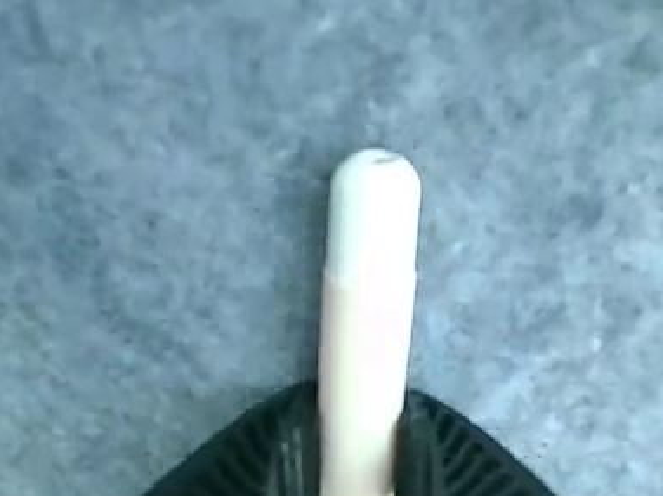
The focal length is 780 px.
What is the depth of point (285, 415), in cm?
11.0
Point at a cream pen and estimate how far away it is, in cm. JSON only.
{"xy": [372, 247], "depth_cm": 10.3}
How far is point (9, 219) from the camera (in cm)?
10.8
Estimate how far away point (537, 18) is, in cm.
9.2
